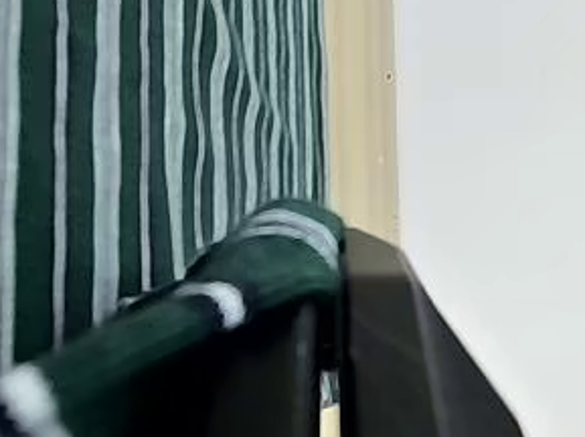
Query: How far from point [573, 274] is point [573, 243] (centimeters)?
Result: Around 3.1 cm.
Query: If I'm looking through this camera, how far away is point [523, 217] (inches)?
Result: Around 25.8 in.
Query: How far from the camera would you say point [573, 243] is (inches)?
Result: Around 25.5 in.
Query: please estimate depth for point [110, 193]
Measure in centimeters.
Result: Around 16.2 cm.
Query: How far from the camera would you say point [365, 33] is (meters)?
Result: Around 0.550 m.
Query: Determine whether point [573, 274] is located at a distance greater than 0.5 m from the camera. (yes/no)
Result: Yes.
